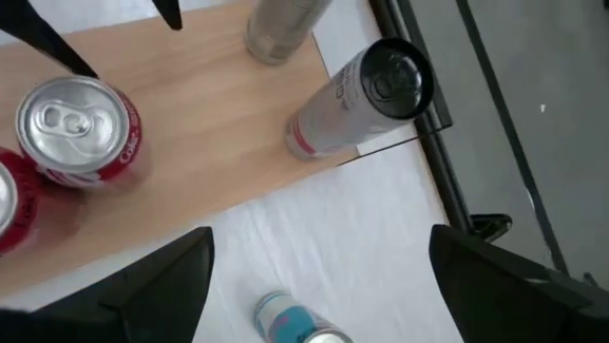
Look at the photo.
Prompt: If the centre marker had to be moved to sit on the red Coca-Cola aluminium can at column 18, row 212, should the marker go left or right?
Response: left

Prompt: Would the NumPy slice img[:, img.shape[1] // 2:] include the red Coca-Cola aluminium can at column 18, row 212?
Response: no

